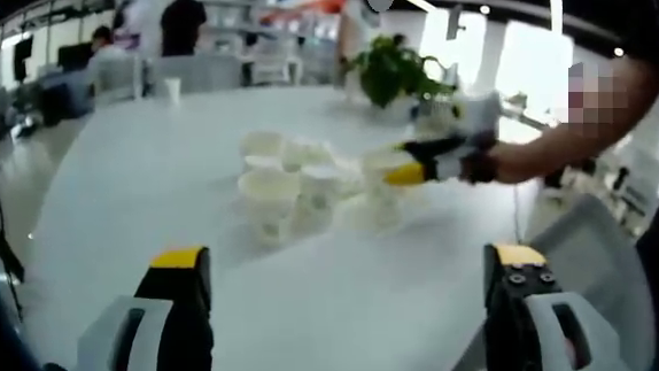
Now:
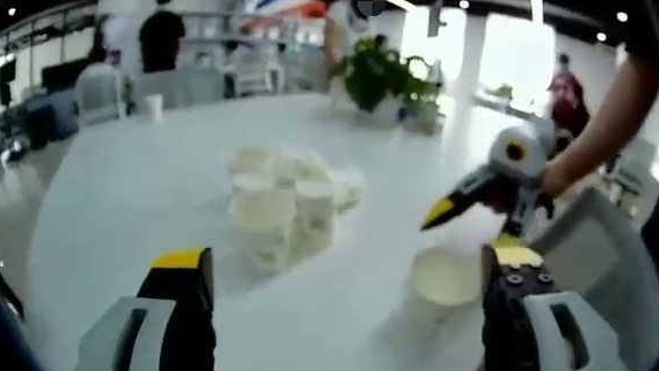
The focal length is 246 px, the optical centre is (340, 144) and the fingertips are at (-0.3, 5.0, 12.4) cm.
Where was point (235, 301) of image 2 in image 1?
[238, 270]
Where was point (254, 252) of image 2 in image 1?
[259, 224]
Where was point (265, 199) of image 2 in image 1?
[273, 176]
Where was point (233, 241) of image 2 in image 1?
[240, 215]
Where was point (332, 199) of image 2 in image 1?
[337, 182]
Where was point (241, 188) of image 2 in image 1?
[252, 165]
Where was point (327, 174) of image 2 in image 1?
[335, 161]
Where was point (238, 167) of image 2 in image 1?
[249, 146]
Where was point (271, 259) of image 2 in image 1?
[275, 232]
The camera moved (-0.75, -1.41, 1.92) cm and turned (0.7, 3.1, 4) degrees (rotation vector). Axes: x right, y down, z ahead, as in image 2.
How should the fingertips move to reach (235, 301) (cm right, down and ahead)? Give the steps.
In image 1: (238, 270)
Lens distortion: too large to triangulate
Depth by eye ≈ 20.6 cm
Right of the camera ≈ -11.3 cm
Down from the camera ≈ 16.9 cm
From the fingertips = (right, down, depth) - fingertips = (-11.3, 16.9, 20.6) - (-0.3, 5.0, 12.4) = (-11.0, 11.9, 8.2) cm
Would closing now pinch that exact spot? no
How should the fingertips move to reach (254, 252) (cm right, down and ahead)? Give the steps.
In image 1: (259, 224)
Lens distortion: too large to triangulate
Depth by eye ≈ 23.5 cm
Right of the camera ≈ -9.4 cm
Down from the camera ≈ 11.6 cm
From the fingertips = (right, down, depth) - fingertips = (-9.4, 11.6, 23.5) - (-0.3, 5.0, 12.4) = (-9.1, 6.6, 11.1) cm
Would closing now pinch that exact spot? no
